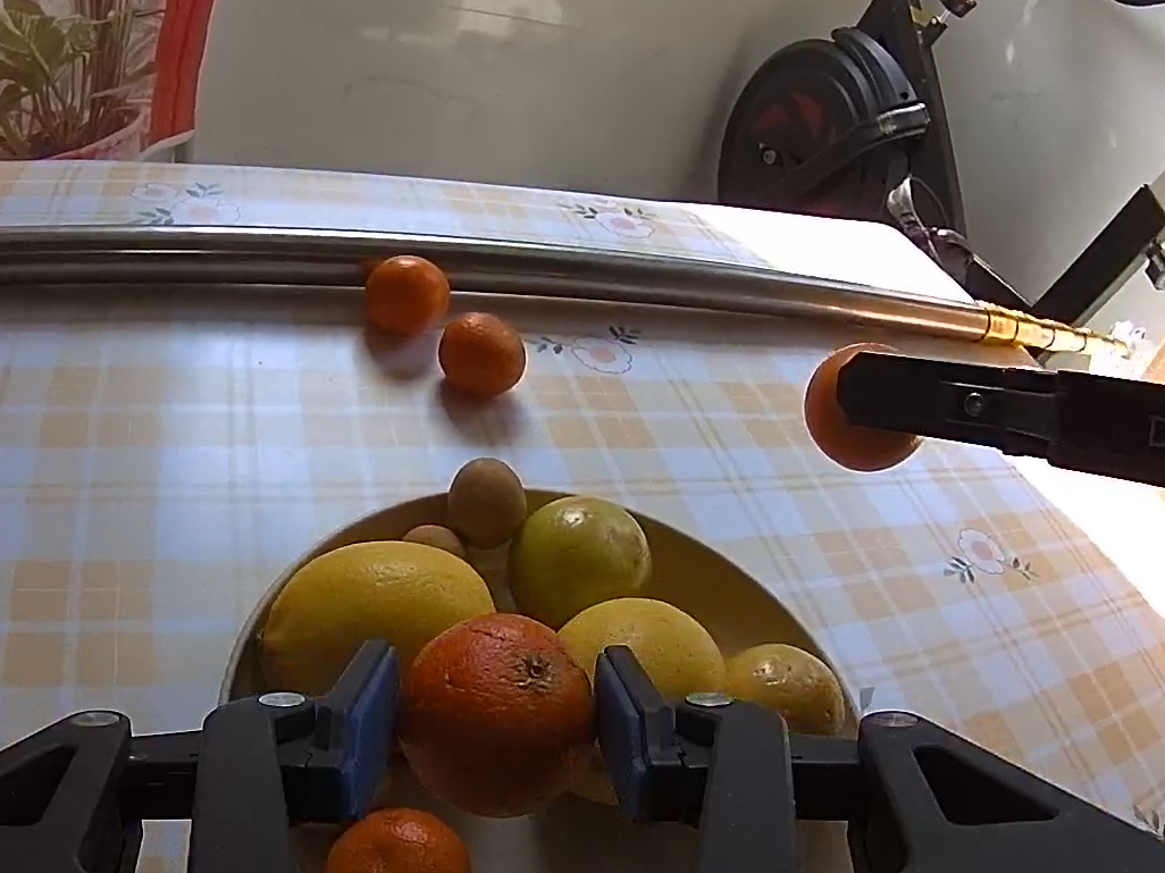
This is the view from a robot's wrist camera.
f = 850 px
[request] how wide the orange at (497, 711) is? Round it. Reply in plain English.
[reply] Something like 3 centimetres.
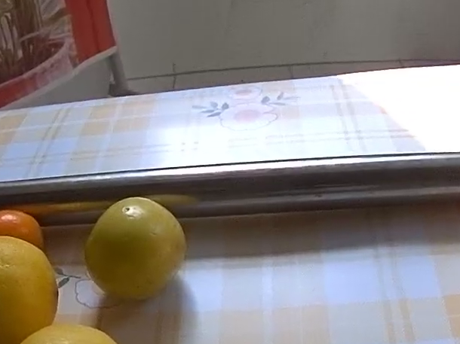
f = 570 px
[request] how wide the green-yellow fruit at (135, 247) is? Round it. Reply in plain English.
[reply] Something like 4 centimetres.
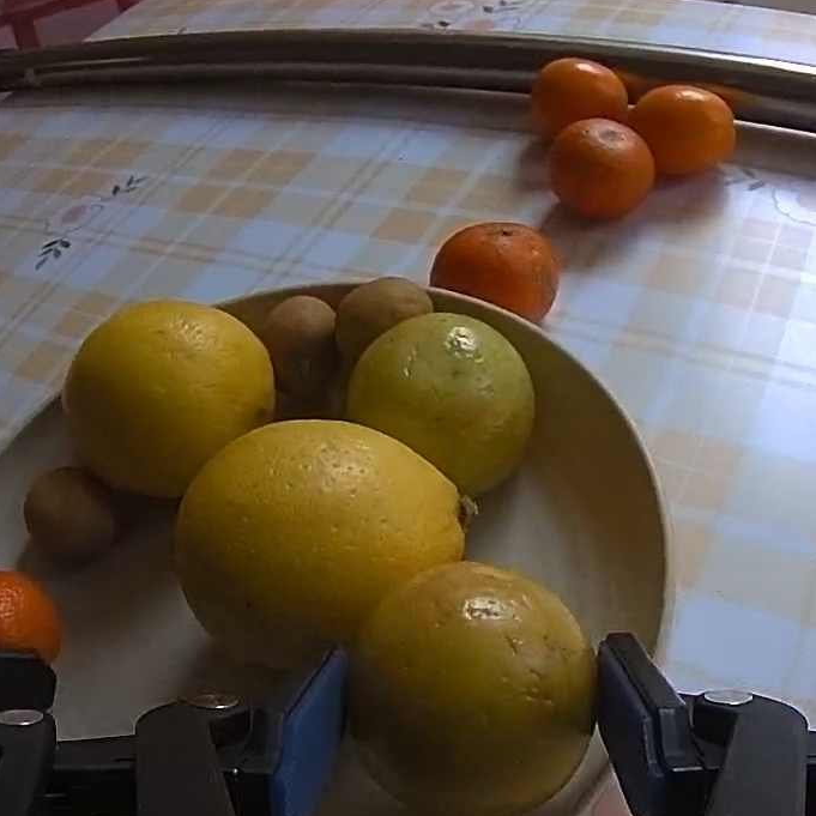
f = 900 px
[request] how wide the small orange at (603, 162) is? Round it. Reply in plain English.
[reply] Something like 4 centimetres.
